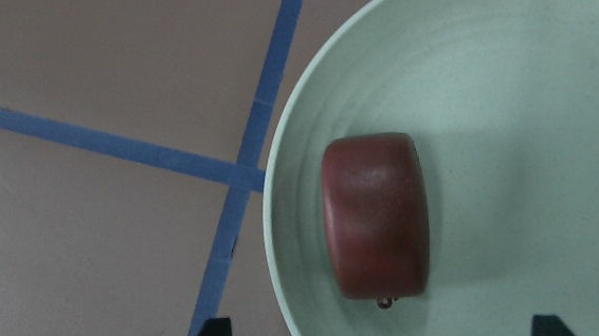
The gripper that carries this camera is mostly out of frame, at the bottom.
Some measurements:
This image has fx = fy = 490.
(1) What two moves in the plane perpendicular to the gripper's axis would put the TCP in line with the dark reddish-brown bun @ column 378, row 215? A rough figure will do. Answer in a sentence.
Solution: To center the dark reddish-brown bun @ column 378, row 215 on the tool axis, the gripper moves 1 millimeter to the right and 35 millimeters up.
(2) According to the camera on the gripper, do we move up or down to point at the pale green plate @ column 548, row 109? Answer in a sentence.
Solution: Shift up, then it points at the pale green plate @ column 548, row 109.
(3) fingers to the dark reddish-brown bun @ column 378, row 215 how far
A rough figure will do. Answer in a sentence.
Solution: It's 37 millimeters.
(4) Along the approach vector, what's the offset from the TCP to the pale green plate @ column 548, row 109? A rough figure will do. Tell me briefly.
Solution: 50 millimeters.
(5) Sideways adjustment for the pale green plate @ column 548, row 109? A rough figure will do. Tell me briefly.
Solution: 74 millimeters to the right.
